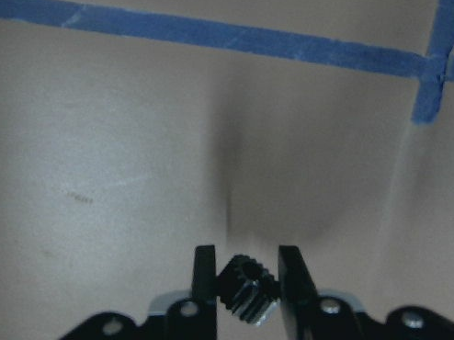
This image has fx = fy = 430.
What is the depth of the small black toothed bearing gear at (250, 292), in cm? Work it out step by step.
Real size ≈ 2.1 cm
Endpoints: (223, 270), (272, 310)
Size in pixels = √((272 - 223)² + (310 - 270)²) = 63 px
Distance = focal length × real size / size in pixels = 430 × 2.1 / 63 = 14.3 cm
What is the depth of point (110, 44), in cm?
16.5
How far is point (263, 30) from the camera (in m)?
0.16
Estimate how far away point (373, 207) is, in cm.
17.2
